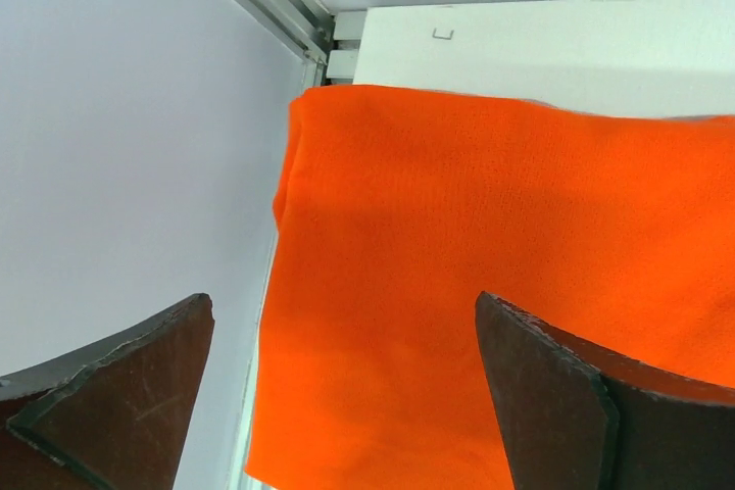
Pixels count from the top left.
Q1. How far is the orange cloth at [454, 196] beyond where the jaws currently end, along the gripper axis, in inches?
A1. 4.3 inches.

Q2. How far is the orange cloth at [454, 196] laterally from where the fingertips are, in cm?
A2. 6.5 centimeters to the right.

